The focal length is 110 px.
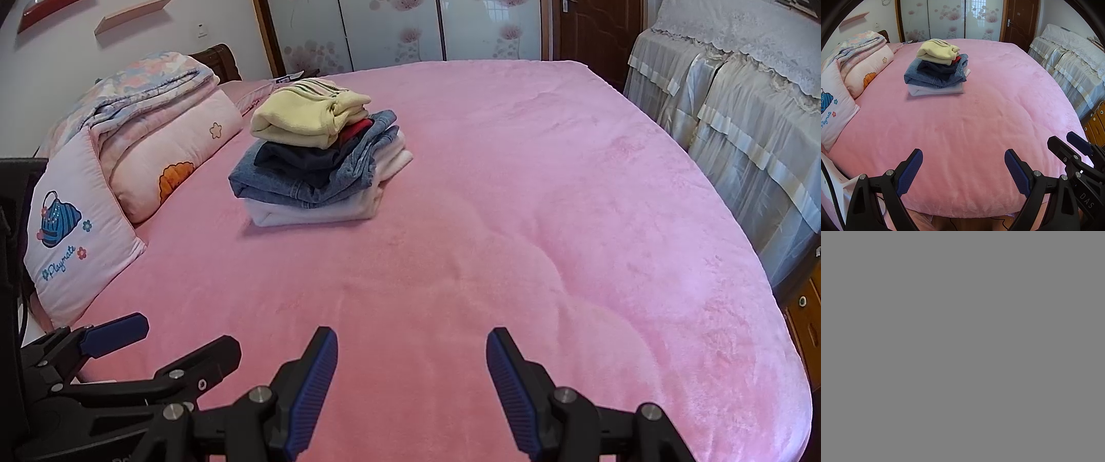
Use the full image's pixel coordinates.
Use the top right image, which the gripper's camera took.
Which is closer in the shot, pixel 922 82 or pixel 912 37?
pixel 922 82

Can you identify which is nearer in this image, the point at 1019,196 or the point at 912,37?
the point at 1019,196

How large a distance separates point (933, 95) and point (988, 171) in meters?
0.37

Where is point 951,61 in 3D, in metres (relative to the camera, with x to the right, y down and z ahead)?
(-0.042, -0.238, 0.393)

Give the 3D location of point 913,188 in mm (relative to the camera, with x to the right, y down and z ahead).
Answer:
(-134, 184, 233)

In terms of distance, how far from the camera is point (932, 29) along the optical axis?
60.27 inches

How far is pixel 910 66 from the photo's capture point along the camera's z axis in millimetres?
377

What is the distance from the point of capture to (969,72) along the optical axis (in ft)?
1.86

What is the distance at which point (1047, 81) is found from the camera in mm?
557

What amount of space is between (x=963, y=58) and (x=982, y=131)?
0.35 meters

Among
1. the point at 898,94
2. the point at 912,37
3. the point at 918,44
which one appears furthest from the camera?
the point at 912,37

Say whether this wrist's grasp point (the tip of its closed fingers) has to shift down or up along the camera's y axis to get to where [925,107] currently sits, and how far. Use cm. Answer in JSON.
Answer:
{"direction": "up", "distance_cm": 8.3}

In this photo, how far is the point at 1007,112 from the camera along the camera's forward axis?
392 millimetres

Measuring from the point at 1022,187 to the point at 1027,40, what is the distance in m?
3.26

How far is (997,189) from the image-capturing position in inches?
9.27

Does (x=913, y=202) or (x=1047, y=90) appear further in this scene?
(x=1047, y=90)

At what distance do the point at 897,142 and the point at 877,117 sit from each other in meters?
0.20

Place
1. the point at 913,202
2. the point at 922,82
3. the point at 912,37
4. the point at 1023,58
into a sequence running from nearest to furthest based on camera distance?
the point at 913,202 → the point at 922,82 → the point at 1023,58 → the point at 912,37

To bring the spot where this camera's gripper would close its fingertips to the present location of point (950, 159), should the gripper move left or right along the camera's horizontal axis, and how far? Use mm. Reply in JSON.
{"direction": "left", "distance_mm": 33}

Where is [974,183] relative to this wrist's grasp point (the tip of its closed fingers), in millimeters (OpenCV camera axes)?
(30, 129, 118)

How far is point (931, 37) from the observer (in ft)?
5.48

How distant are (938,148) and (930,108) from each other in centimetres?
17.2

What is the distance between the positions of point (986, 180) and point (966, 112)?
235 mm

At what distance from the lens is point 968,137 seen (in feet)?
1.08

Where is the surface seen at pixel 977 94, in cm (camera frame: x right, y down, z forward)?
(6.5, -11.0, 45.2)

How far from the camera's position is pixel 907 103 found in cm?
42.7

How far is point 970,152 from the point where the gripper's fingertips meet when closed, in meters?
0.18
